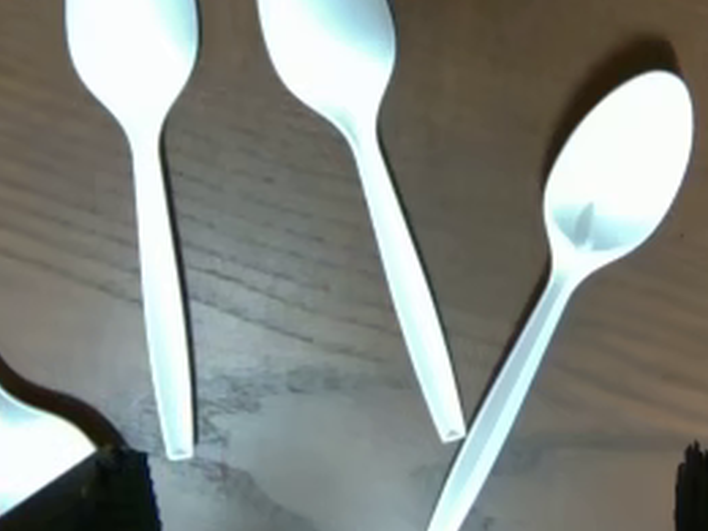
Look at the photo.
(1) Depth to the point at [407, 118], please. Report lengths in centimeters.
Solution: 26.4
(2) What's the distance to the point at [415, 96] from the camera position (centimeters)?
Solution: 26.2
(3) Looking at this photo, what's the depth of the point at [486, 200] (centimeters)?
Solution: 26.9
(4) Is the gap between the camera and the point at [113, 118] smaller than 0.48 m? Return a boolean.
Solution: True
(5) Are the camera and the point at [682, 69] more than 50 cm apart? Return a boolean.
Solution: False
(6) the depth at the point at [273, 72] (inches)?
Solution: 10.2
